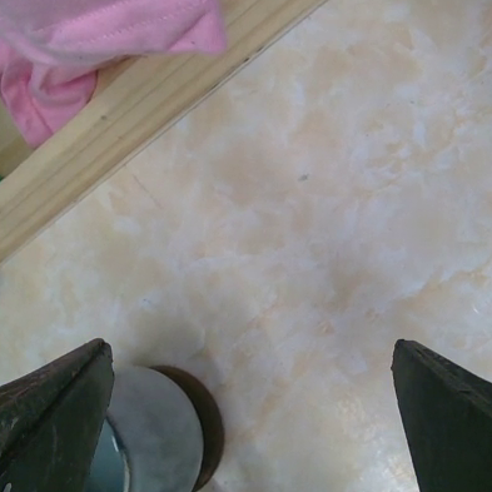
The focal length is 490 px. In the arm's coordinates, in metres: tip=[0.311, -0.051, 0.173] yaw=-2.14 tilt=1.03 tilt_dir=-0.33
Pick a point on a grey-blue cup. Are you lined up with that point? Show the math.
Grey-blue cup: pixel (148, 455)
Where the gripper would land if it went straight down: (353, 344)
Gap right in the image ≈ -0.090 m
Gap up in the image ≈ -0.055 m
Image right, in the arm's axes = (cos(yaw), sin(yaw)) = (cos(-2.14), sin(-2.14)) = (-0.539, -0.842)
Image up, in the arm's axes = (-sin(yaw), cos(yaw)) = (0.842, -0.539)
Move = gap right × image right + gap up × image up = -0.090 × (-0.539, -0.842) + (-0.055) × (0.842, -0.539) = (0.002, 0.105) m
Goal = tip + move = (0.311, -0.051) + (0.002, 0.105) = (0.313, 0.054) m
Distance to move = √(0.002² + 0.105²) = 0.105 m
Lined up (within 0.02 m)? 0.105 ≥ 0.02, so no
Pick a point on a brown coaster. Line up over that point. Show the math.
Brown coaster: pixel (204, 403)
Where the gripper would land if it went straight down: (353, 344)
Gap right in the image ≈ -0.098 m
Gap up in the image ≈ -0.039 m
Image right, in the arm's axes = (cos(yaw), sin(yaw)) = (cos(-2.14), sin(-2.14)) = (-0.539, -0.842)
Image up, in the arm's axes = (-sin(yaw), cos(yaw)) = (0.842, -0.539)
Move = gap right × image right + gap up × image up = -0.098 × (-0.539, -0.842) + (-0.039) × (0.842, -0.539) = (0.020, 0.104) m
Goal = tip + move = (0.311, -0.051) + (0.020, 0.104) = (0.331, 0.053) m
Distance to move = √(0.020² + 0.104²) = 0.106 m
Lined up before moving (within 0.02 m)? 0.106 ≥ 0.02, so no
